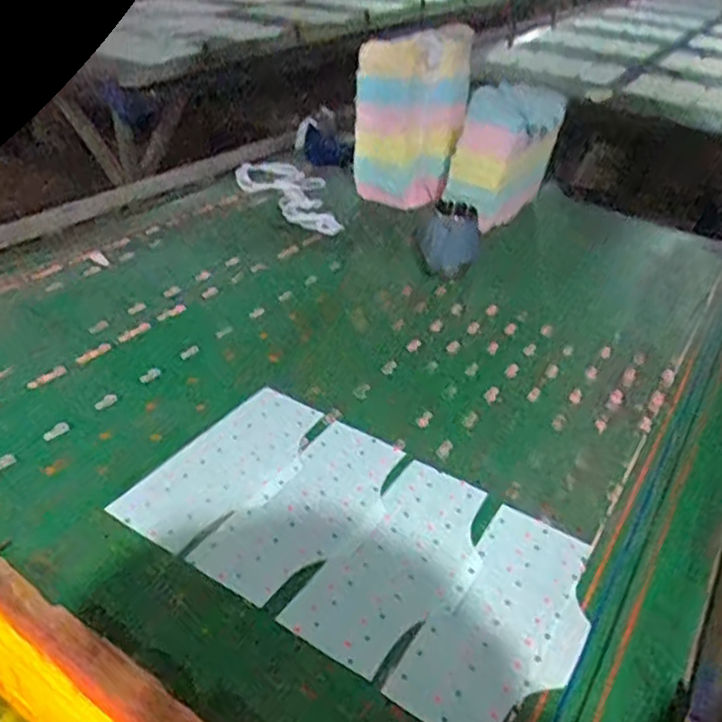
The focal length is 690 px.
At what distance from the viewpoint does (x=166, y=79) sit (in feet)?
7.721

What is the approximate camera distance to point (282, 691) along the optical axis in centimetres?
60.7

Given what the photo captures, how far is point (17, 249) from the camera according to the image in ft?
4.008

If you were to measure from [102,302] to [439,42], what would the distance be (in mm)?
848

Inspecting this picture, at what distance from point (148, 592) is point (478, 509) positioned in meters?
0.374

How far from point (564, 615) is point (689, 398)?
489mm

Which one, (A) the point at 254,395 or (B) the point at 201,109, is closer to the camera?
(A) the point at 254,395

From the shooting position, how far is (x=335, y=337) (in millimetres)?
1067

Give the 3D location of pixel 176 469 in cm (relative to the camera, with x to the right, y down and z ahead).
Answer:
(-21.9, 12.9, 82.0)

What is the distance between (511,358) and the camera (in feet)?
3.542

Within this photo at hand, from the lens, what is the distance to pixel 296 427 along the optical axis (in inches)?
35.71

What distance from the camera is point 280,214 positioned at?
59.19 inches

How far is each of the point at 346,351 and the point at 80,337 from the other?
402 millimetres

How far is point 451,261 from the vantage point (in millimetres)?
1288

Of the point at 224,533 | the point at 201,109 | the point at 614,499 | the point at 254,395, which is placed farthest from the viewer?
the point at 201,109

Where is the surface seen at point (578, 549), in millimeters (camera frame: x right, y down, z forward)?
(245, 213, 777)

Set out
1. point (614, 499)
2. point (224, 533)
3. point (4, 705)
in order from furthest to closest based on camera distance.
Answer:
point (614, 499) > point (224, 533) > point (4, 705)

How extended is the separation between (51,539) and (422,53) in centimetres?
116.1

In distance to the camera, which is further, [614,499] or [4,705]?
[614,499]

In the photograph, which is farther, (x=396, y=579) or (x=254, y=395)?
(x=254, y=395)

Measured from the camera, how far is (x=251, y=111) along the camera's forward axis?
2.433 meters

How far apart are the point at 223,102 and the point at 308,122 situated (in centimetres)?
64.2

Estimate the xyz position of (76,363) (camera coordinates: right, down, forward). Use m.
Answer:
(-0.405, 0.003, 0.981)
